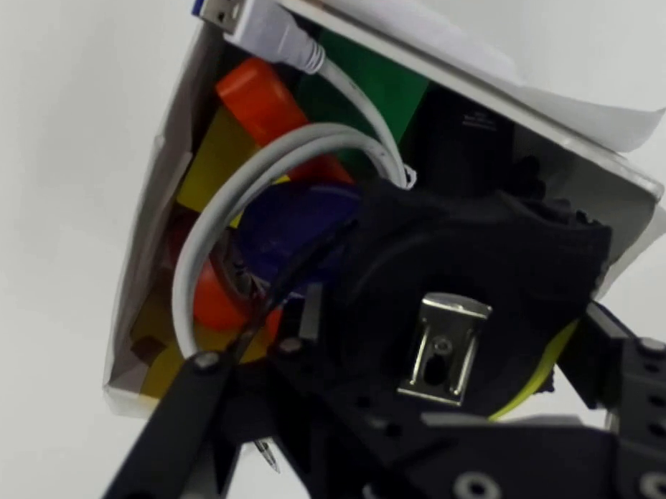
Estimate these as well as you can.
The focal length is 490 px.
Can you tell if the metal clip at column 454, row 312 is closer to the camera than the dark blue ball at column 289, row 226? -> Yes.
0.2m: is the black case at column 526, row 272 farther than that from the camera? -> No.
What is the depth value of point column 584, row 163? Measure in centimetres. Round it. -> Around 23cm.
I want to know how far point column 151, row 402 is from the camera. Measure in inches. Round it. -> 9in, roughly.
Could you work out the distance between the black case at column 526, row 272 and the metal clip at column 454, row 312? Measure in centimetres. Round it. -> Somewhere around 2cm.
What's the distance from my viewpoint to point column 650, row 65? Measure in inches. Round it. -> That's 10in.
